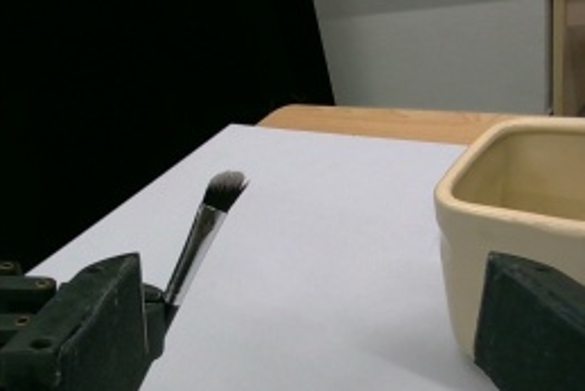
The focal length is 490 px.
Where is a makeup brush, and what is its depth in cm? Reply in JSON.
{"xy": [226, 186], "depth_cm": 16.6}
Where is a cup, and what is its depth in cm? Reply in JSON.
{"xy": [559, 190], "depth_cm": 24.8}
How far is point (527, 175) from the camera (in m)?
0.25
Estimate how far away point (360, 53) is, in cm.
167.6
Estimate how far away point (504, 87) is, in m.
1.44
